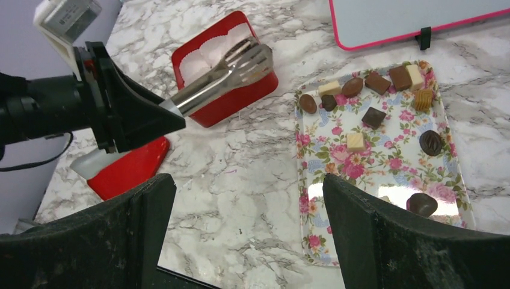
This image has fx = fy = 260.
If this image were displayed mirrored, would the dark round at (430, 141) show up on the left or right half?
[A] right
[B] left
B
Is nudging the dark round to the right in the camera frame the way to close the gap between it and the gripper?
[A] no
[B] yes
A
